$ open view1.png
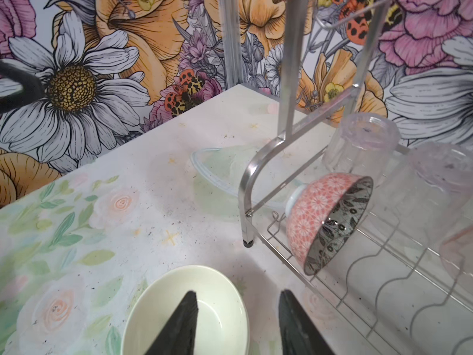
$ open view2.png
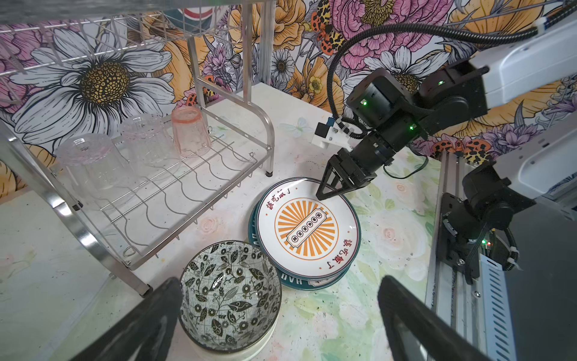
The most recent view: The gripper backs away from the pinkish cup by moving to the right.
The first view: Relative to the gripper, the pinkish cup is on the right.
